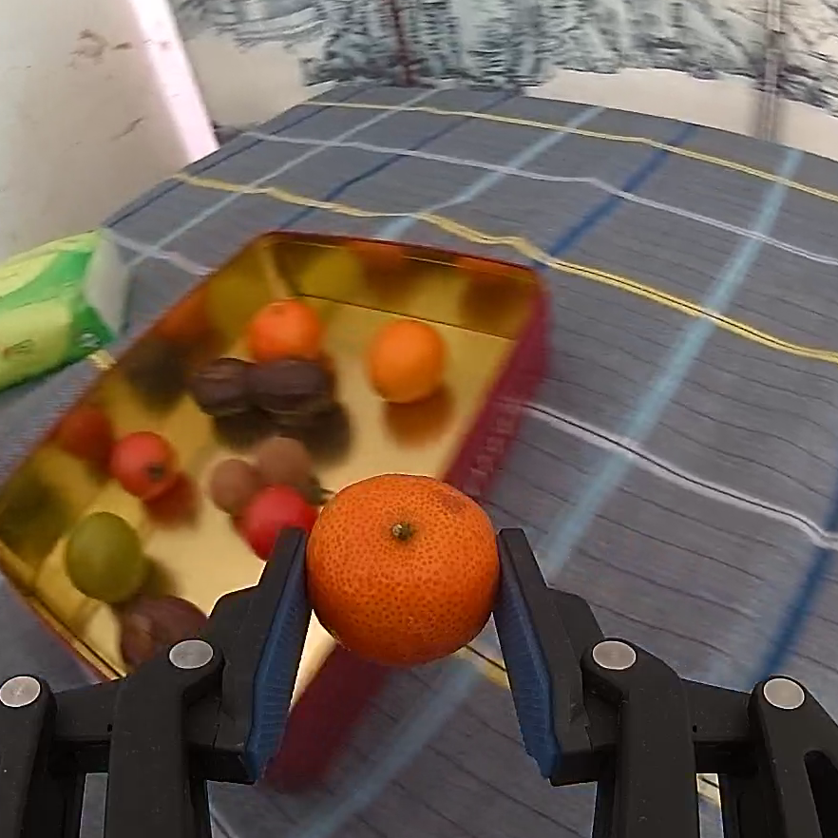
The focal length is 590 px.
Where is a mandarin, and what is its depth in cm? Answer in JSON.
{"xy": [401, 565], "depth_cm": 10.0}
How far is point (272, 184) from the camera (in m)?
0.51
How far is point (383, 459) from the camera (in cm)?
26.3
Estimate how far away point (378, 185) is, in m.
0.46
